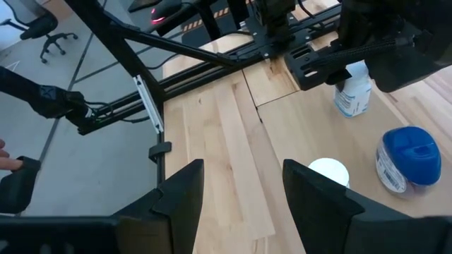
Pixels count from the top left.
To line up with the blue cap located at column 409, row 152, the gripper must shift right.
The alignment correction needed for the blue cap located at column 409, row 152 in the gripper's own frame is 18.1cm to the right and 4.9cm down.
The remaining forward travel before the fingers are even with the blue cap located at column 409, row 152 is 11.9cm.
